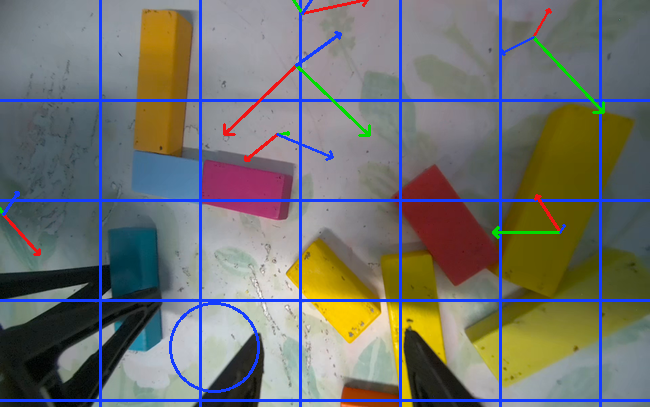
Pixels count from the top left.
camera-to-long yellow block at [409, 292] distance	136 millimeters
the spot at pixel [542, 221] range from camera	119 millimeters
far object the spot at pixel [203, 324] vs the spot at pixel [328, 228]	The spot at pixel [203, 324]
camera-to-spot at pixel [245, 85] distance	164 millimeters
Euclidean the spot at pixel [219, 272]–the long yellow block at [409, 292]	140 millimeters
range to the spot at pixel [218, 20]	165 millimeters
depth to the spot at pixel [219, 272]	179 millimeters
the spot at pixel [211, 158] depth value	174 millimeters
